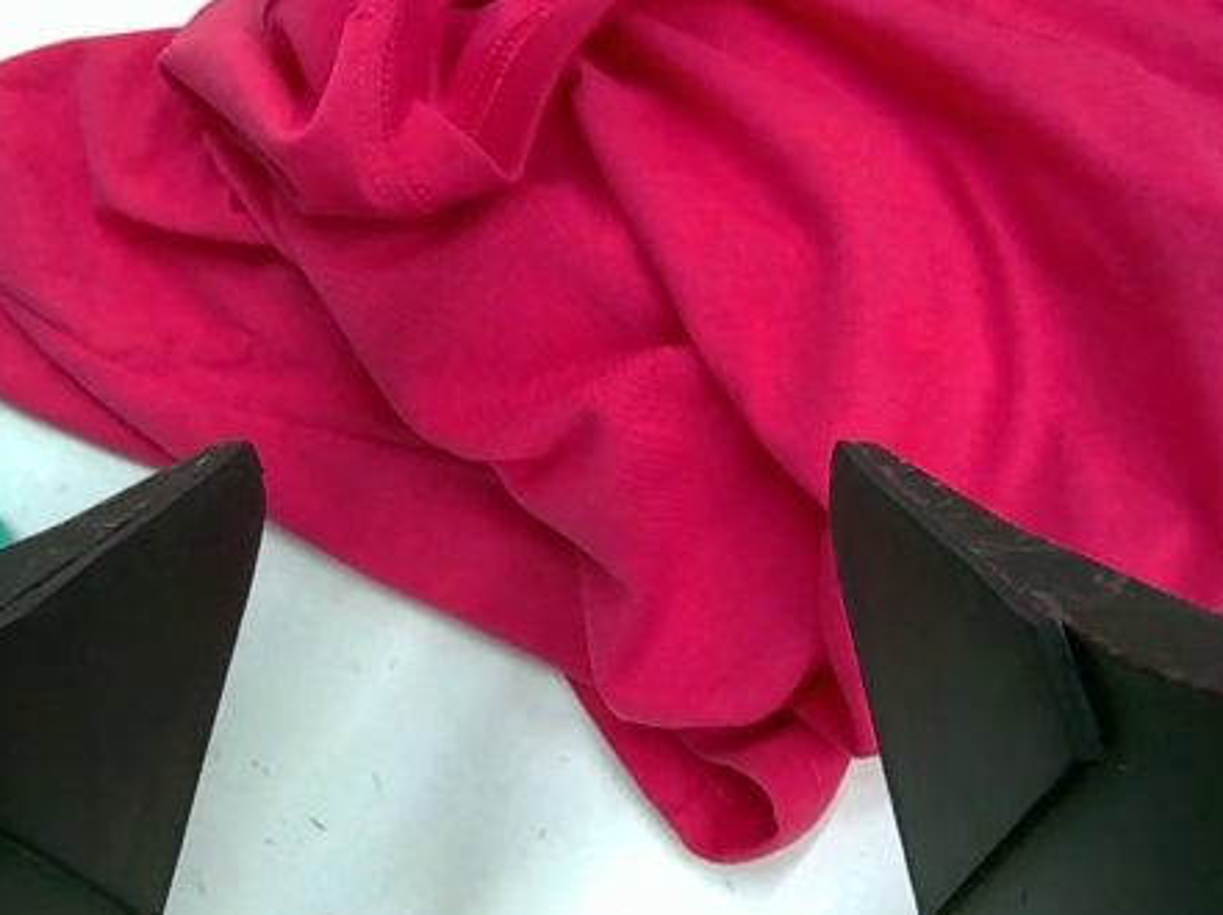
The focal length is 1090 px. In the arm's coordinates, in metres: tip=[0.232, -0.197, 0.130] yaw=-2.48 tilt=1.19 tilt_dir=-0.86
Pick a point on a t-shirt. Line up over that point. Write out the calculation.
T-shirt: at (994, 131)
Going straight down, the gripper lands at: (599, 534)
Error right in the picture ≈ 0.089 m
Error up in the picture ≈ 0.084 m
Picture right, in the arm's axes = (cos(yaw), sin(yaw)) = (cos(-2.48), sin(-2.48)) = (-0.789, -0.614)
Picture up, in the arm's axes = (-sin(yaw), cos(yaw)) = (0.614, -0.789)
Move = error right × picture right + error up × picture up = 0.089 × (-0.789, -0.614) + 0.084 × (0.614, -0.789) = (-0.019, -0.121) m
New position = tip + move = (0.232, -0.197) + (-0.019, -0.121) = (0.213, -0.318) m
Distance to move = √((-0.019)² + (-0.121)²) = 0.122 m
Lined up before moving (within 0.02 m)? 0.122 ≥ 0.02, so no
